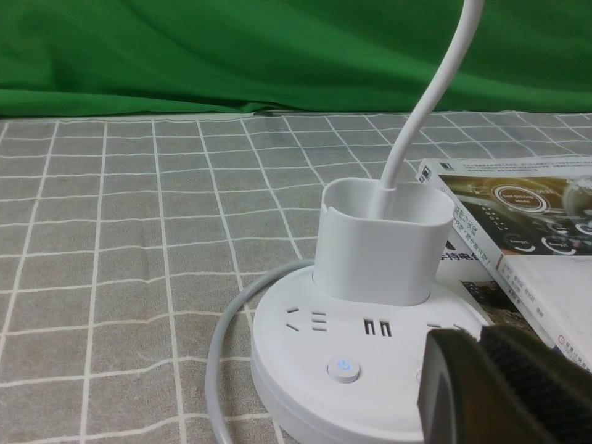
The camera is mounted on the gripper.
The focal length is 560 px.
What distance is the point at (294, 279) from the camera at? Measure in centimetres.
The point at (294, 279) appears at a camera distance of 33.8 centimetres.
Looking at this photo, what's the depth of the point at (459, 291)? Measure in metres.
The range from the camera to the point at (459, 291) is 0.375 metres.
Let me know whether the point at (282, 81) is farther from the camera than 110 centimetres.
no
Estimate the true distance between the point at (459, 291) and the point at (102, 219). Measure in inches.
The direct distance between the point at (459, 291) and the point at (102, 219) works out to 10.4 inches.
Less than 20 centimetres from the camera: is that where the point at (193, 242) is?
no
